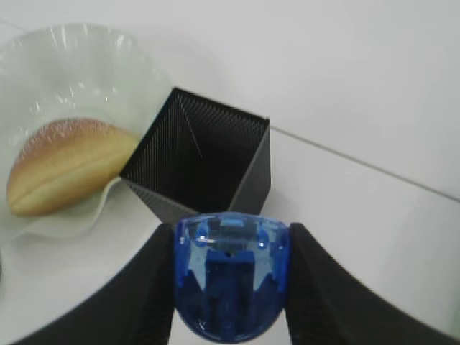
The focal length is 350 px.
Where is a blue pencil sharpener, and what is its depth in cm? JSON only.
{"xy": [232, 255], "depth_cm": 10.6}
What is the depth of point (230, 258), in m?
0.11
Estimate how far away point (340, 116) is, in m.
0.34
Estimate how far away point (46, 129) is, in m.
0.30
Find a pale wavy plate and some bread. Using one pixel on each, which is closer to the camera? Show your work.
Pale wavy plate: at (74, 70), depth ≈ 37.5 cm
Bread: at (72, 156), depth ≈ 28.9 cm
Comparison: 28.9 < 37.5
Closer: bread
